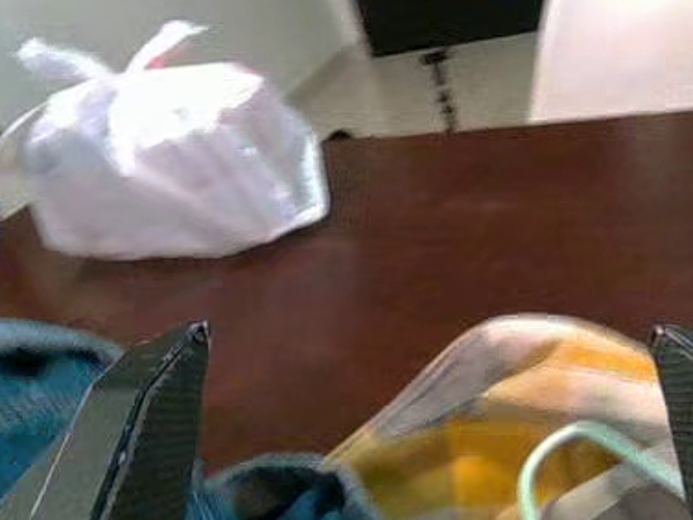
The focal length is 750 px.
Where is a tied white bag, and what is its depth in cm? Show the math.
Location: (146, 161)
Endpoints: (11, 163), (307, 124)
Size in the image = sqrt((307 - 11)**2 + (163 - 124)**2) = 299 px
True size ~ 22.3 cm
Depth = focal length * true size / size in the image = 750 * 22.3 / 299 = 55.9 cm
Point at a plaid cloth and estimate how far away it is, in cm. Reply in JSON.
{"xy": [437, 460], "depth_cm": 25.7}
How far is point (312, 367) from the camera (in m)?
0.393
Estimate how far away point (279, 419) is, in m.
0.362
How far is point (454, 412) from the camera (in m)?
0.268
